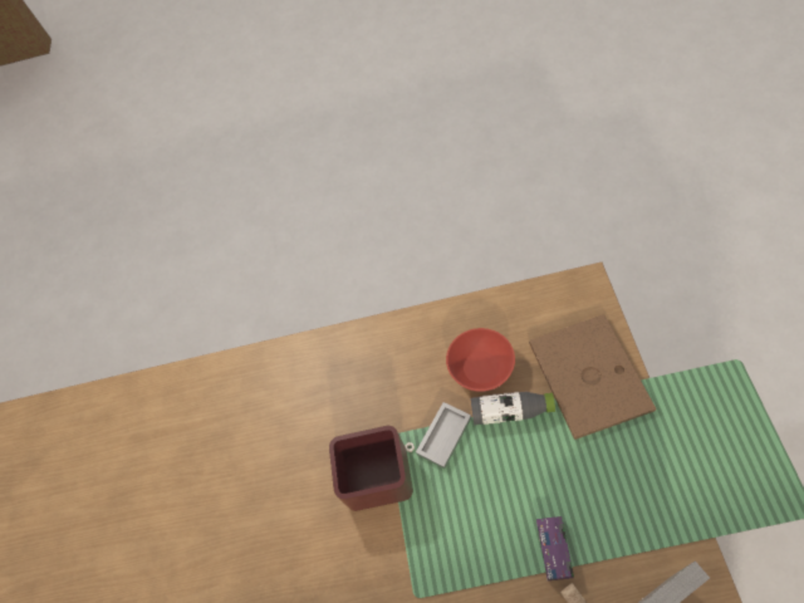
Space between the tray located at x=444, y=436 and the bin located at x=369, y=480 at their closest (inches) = 0.6
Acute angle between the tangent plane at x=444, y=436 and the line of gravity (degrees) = 89
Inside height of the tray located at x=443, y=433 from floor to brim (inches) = 0.4
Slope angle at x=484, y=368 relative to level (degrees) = 0
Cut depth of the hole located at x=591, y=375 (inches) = 0.2
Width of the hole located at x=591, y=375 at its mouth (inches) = 1.2
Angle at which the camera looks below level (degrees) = 59
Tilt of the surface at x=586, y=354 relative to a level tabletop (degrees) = 0
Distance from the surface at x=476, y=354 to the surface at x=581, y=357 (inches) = 6.8
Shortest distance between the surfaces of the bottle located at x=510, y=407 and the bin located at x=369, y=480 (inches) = 4.5
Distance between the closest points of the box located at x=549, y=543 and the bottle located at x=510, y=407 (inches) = 6.0
